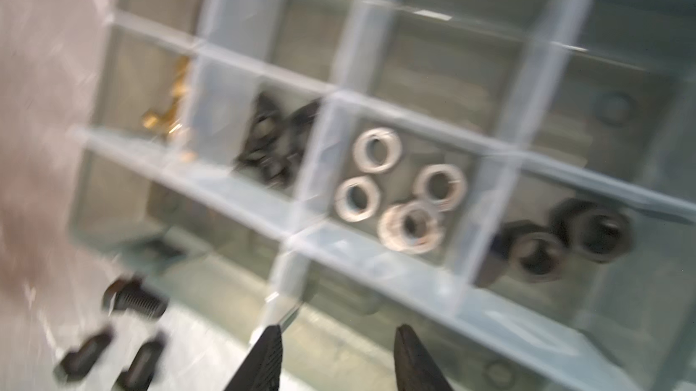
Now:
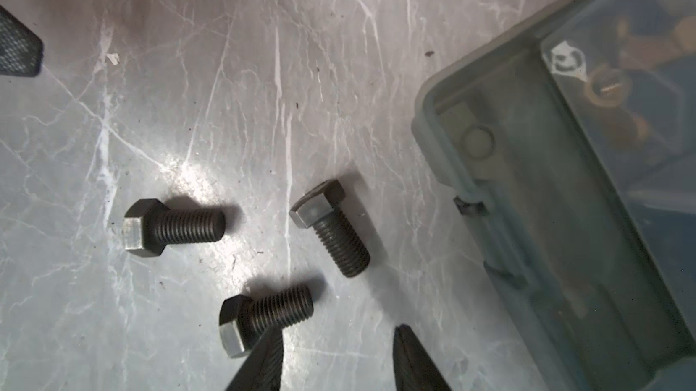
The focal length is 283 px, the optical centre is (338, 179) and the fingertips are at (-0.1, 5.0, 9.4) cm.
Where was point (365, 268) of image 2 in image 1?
[166, 306]
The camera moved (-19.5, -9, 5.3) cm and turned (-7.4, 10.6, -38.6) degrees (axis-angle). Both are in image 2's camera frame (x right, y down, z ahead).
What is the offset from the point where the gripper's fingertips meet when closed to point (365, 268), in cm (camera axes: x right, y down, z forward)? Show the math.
Match in image 1: (166, 306)
Lens distortion: small
With the camera's turn undone = (166, 306) rotated by (7.4, -10.6, 38.6) degrees = (54, 114)
Shift in x = 54 - 365 = -311 px
Pixels from centre = 54 - 338 = -284 px
Depth = (focal length * move right - pixels from centre * move ahead) / shift = (283 * (-19.5) - (-284) * 5.3) / (-311) = (-5518.5 - (-1505.2)) / (-311) = -4013.3 / (-311) = 12.9 cm
Right of the camera: about 1.3 cm
Down from the camera: about 3.8 cm
From the fingertips = (right, down, depth) - fingertips = (1.3, 3.8, 12.9) - (-0.1, 5.0, 9.4) = (1.4, -1.2, 3.5) cm
Between the fingers? no
